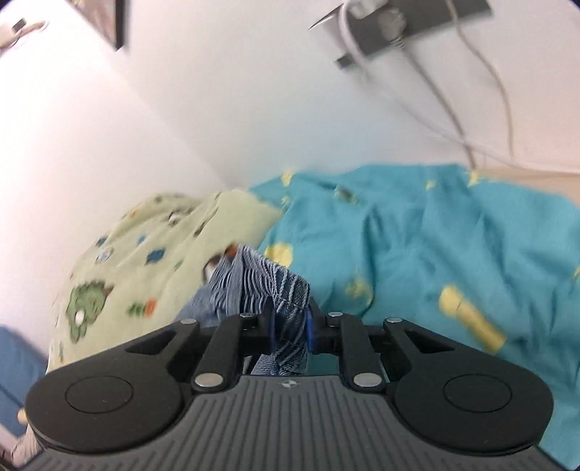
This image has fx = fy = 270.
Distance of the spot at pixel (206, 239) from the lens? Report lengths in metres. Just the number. 0.495
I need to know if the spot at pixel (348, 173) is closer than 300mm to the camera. No.
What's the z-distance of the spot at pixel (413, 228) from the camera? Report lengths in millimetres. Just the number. 256
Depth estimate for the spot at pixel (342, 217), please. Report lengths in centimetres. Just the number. 31.4
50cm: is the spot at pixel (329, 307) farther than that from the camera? No.
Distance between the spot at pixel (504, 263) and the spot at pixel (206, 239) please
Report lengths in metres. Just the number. 0.466
